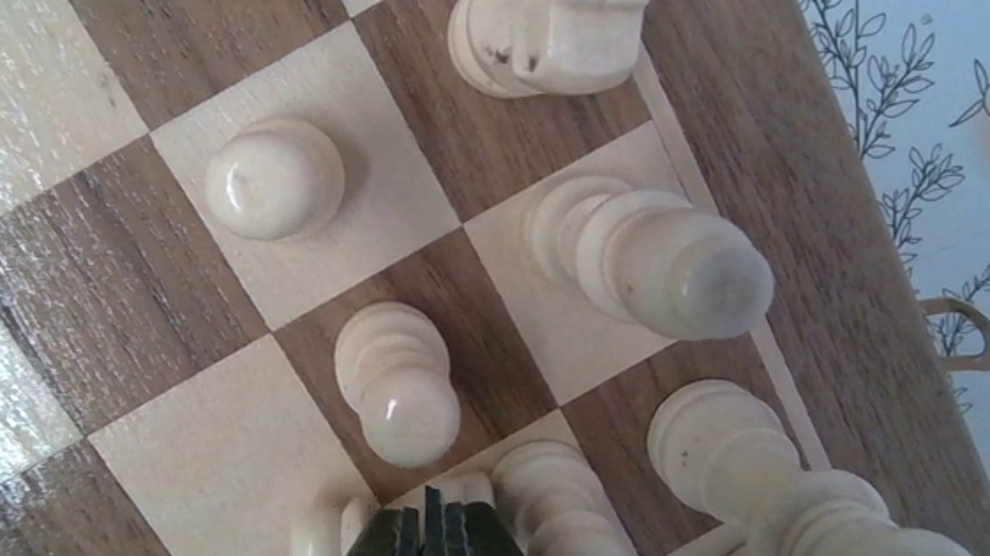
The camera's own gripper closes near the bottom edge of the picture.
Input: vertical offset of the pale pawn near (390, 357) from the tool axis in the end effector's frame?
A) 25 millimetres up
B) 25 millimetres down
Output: A) 25 millimetres up
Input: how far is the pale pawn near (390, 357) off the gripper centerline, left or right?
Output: 6 millimetres left
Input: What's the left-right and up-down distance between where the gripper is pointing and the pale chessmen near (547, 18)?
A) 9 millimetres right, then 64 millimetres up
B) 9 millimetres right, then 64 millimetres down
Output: A) 9 millimetres right, then 64 millimetres up
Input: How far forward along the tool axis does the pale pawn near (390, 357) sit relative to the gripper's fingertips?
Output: 6 millimetres
